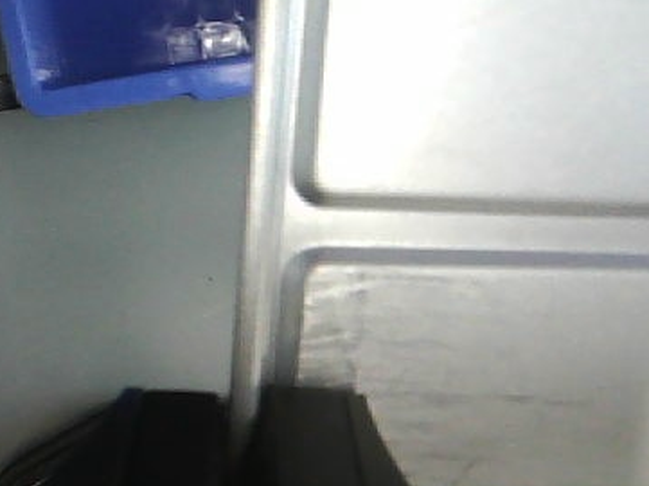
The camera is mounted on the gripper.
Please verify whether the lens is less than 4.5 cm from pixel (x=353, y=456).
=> no
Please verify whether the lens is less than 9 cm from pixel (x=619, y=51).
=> no
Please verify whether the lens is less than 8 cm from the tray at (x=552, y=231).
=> no
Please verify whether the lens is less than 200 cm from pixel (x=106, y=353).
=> yes
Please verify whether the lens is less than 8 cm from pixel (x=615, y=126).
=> no
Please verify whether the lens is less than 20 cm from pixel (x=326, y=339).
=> yes
